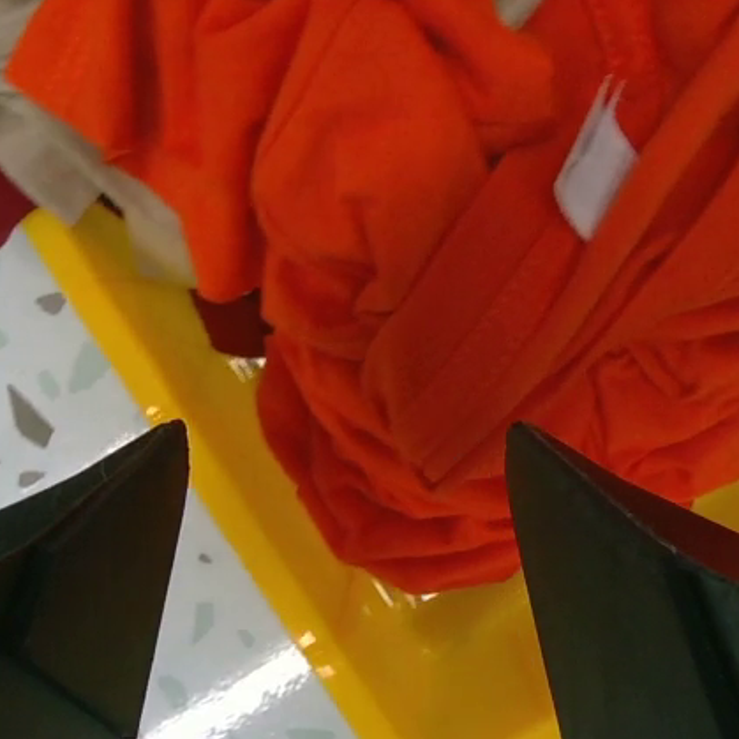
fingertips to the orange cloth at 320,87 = 3.1 in
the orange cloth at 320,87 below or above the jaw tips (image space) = above
